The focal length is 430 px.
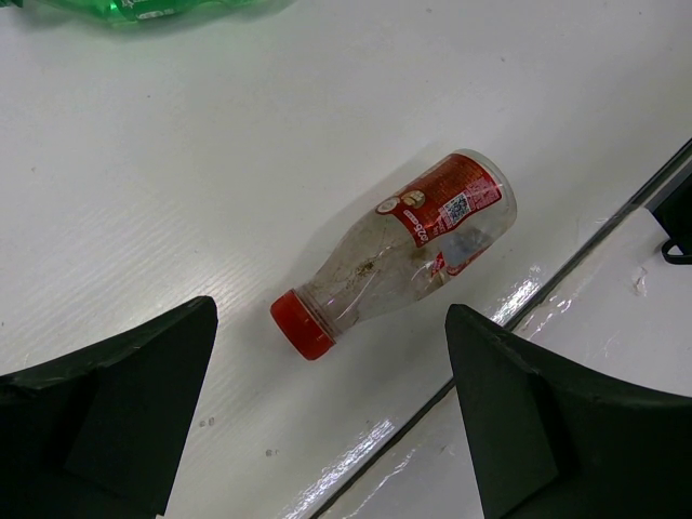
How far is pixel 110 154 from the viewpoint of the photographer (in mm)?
251

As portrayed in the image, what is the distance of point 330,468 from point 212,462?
6.9cm

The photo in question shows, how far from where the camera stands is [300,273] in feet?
0.859

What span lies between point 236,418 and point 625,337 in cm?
26.1

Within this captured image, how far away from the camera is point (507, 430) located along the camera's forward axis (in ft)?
0.304

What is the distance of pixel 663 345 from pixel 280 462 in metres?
0.269

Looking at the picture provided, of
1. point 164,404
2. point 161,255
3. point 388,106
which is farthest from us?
point 388,106

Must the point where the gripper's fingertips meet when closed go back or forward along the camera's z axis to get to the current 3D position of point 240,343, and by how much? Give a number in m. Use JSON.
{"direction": "forward", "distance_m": 0.103}

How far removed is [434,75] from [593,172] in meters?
0.133

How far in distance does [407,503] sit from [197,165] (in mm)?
241

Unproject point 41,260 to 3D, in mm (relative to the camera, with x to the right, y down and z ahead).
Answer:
(-174, -2, 240)

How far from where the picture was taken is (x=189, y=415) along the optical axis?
0.427ft

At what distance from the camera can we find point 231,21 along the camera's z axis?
0.889ft

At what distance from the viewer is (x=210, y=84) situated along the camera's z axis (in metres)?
0.265

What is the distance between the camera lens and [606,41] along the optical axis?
0.314 m

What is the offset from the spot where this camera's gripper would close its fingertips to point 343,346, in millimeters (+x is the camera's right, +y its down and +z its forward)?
(4, 34, 112)

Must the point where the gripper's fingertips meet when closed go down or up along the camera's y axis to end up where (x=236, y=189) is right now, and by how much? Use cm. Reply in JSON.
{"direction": "up", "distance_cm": 6.2}

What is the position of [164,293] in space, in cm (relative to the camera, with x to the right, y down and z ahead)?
(-10.6, 1.8, 24.8)

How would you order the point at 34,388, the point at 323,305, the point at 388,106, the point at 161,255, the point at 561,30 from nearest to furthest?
1. the point at 34,388
2. the point at 323,305
3. the point at 161,255
4. the point at 388,106
5. the point at 561,30

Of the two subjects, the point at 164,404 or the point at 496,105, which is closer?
the point at 164,404

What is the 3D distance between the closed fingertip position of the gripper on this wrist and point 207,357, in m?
0.044

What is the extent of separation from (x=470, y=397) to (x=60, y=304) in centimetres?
23.1

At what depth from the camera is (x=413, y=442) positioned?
0.854 feet

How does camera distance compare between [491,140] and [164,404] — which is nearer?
[164,404]

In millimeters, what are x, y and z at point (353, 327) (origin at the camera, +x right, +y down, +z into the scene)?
(4, 39, 264)

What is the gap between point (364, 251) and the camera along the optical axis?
226 millimetres
